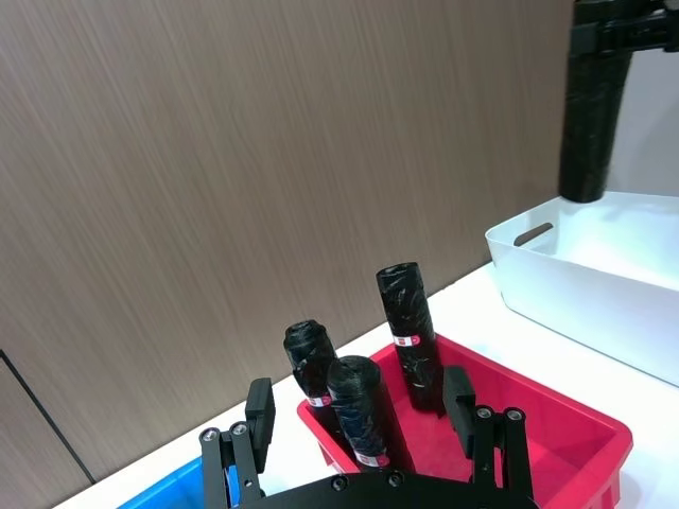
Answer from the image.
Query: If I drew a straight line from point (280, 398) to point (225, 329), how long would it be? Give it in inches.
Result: That's roughly 4.8 in.
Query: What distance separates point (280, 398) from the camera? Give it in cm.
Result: 57.0 cm, roughly.
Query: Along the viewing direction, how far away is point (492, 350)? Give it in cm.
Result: I'd say 53.1 cm.
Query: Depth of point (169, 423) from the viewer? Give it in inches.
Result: About 21.3 in.
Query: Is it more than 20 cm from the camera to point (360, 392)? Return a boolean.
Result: true
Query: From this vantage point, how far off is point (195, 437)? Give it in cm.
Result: About 54.5 cm.
